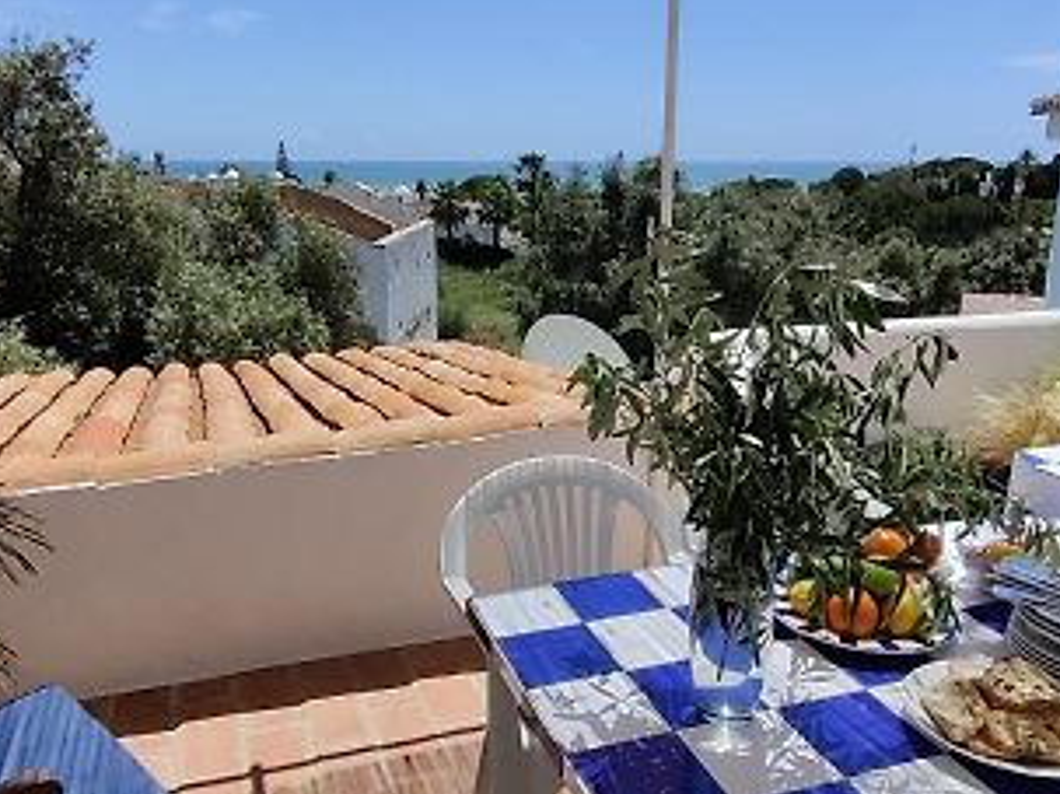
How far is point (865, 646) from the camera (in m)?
1.48
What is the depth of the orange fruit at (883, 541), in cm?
148.9
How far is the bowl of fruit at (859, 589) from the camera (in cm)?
149.7
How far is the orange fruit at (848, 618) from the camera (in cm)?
149.7
